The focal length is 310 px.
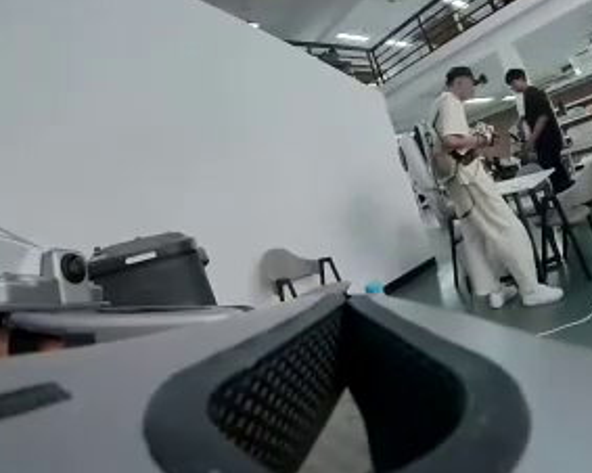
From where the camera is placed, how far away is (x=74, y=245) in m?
1.465

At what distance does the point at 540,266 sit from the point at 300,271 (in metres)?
1.571

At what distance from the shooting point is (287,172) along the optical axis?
7.141 feet

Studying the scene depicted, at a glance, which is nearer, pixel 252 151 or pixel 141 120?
pixel 141 120

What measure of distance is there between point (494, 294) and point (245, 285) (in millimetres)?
1539

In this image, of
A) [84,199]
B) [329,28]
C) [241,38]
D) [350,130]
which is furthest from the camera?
[329,28]

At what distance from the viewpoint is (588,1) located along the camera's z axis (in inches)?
66.72

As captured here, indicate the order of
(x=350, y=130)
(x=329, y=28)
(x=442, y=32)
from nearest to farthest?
(x=350, y=130) < (x=442, y=32) < (x=329, y=28)

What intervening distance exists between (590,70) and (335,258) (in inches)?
127.87

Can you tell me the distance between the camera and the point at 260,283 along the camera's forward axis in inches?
80.33

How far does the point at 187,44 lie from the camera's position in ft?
5.811

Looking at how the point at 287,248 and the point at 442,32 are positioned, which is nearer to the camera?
the point at 287,248

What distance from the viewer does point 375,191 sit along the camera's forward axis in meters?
2.642

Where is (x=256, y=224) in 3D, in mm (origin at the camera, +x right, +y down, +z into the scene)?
(-249, -68, 2038)

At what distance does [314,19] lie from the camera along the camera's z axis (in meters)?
5.109

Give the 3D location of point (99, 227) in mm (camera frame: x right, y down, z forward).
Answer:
(-978, 0, 1535)

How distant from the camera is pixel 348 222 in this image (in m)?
2.454

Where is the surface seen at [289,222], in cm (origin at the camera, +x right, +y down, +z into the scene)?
(-4.3, -8.9, 217.5)

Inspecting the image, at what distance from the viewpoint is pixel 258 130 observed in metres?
2.061

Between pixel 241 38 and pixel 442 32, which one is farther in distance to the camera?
pixel 442 32

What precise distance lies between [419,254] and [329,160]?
4.239 ft

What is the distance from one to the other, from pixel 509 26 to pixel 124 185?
12.877 feet

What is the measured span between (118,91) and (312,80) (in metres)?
1.457
